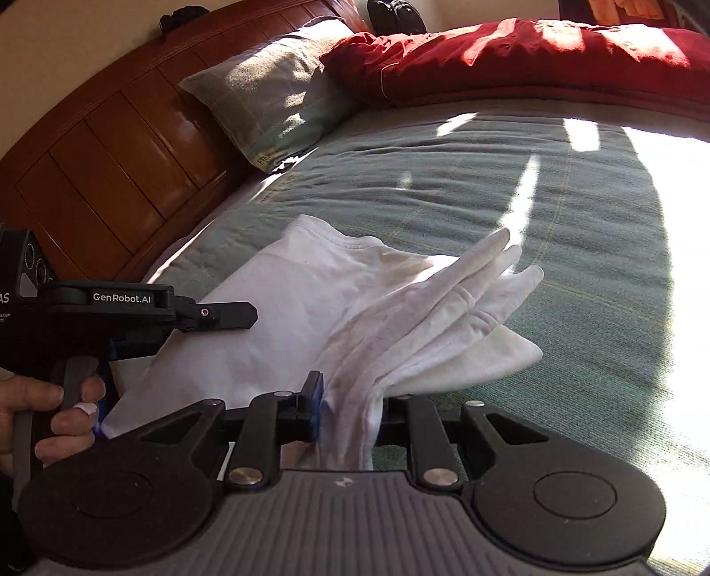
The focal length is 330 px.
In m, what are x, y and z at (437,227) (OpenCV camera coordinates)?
(0.098, -0.073, 0.329)

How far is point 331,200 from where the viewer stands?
0.484 m

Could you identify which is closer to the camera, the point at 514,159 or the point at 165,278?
the point at 514,159

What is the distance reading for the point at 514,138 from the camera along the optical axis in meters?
0.393

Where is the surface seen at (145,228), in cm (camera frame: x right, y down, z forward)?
(-48.6, -16.7, 68.3)

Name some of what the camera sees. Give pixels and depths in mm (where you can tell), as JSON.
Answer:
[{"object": "white shirt", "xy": [284, 319]}, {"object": "pillow", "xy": [266, 97], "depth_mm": 691}, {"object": "bed", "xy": [488, 186], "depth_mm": 341}]

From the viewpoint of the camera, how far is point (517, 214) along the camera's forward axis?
28.9 centimetres

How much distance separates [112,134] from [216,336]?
748 mm

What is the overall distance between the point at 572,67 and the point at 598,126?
17.1 centimetres

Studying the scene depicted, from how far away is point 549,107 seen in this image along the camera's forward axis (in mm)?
428

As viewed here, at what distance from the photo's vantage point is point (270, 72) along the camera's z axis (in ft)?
2.234

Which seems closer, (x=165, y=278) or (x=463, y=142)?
(x=463, y=142)

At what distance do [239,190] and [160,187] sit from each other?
207 millimetres

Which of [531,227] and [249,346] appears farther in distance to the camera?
[531,227]

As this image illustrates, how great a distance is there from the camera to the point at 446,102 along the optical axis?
2.039ft

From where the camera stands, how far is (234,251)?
500mm

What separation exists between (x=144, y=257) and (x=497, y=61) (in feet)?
2.998

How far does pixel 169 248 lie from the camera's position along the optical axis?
0.690m
